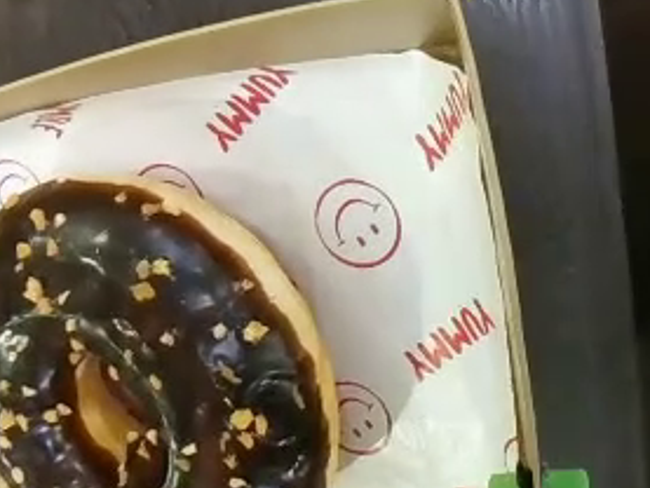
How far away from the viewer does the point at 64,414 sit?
167 mm
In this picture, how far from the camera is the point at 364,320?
164 mm
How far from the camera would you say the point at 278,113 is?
163 mm
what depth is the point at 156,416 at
158 mm
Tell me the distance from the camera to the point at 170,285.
152 mm
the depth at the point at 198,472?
157 mm
